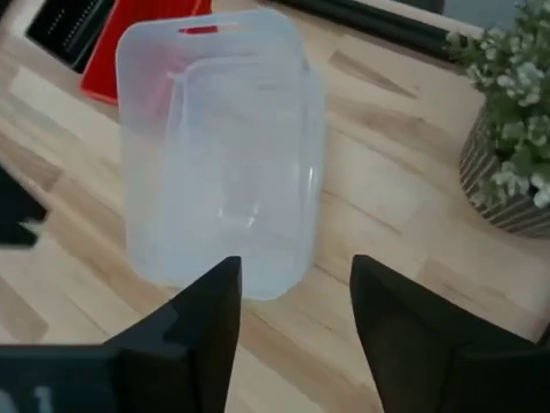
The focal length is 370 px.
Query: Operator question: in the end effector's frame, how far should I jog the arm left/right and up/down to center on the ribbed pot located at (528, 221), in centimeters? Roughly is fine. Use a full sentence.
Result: In the gripper's own frame, pointing the fingers straight at the ribbed pot located at (528, 221) calls for a shift of 19 cm right and 5 cm down.
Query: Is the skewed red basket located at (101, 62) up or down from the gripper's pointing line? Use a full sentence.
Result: In gripper coordinates, the vertical direction toward the skewed red basket located at (101, 62) is up.
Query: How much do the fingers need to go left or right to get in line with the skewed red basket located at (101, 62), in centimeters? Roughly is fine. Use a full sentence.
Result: The side-to-side move that centers the gripper on the skewed red basket located at (101, 62) is 20 cm left.
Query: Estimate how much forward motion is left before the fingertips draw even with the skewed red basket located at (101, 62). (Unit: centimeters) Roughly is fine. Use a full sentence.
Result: The forward offset of the skewed red basket located at (101, 62) from the gripper's fingertips along the gripper's pointing direction is 38 cm.
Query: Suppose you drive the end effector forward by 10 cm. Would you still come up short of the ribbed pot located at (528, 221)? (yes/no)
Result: Yes.
